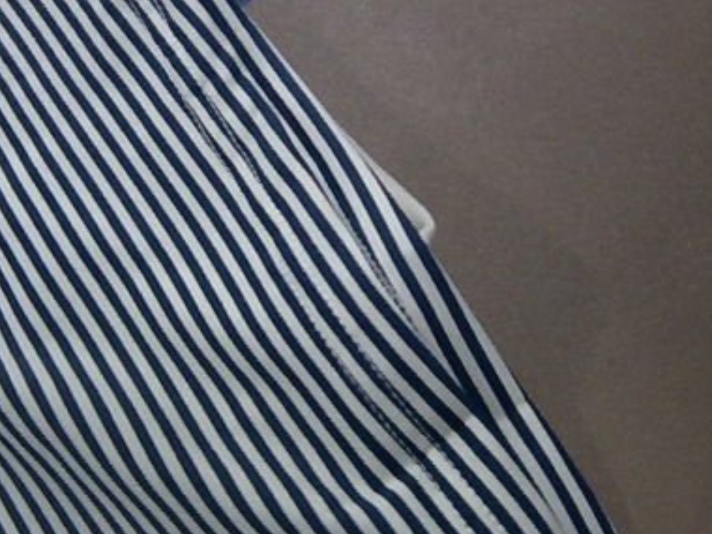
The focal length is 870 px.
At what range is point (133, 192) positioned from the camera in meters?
0.260

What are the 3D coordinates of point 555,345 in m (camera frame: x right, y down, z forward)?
(0.052, 0.021, 0.229)

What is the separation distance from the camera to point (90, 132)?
0.270 m

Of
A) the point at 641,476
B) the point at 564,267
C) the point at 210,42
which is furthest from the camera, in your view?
the point at 210,42

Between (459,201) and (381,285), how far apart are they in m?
0.040

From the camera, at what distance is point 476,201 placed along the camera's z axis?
0.806ft

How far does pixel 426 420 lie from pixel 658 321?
66 mm

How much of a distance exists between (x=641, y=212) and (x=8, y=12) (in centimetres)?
21.1

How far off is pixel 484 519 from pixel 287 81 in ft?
0.449

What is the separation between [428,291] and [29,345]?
4.62 inches

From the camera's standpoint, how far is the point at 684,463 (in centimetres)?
21.4

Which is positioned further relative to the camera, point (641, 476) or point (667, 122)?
point (667, 122)

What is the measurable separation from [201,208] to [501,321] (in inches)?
3.61

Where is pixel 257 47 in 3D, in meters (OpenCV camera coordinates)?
(-0.030, -0.066, 0.265)

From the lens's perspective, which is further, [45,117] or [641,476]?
[45,117]

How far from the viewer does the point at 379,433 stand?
0.723ft

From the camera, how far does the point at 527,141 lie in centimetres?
24.9

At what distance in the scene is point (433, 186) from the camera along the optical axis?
249 millimetres

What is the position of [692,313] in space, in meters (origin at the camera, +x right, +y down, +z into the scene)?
(0.087, 0.012, 0.226)

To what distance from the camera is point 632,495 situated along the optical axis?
0.700 ft

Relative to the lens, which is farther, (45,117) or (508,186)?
(45,117)

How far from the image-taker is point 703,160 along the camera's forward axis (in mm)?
239

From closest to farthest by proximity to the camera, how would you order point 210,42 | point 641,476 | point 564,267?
point 641,476
point 564,267
point 210,42
